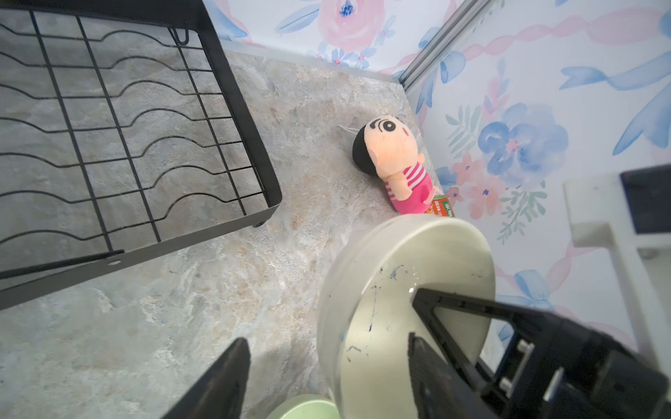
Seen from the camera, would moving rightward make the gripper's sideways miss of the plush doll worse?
no
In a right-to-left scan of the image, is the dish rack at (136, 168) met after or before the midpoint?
after
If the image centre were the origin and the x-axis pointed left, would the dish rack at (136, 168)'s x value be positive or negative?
positive
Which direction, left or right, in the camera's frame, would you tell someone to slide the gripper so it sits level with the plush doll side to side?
right
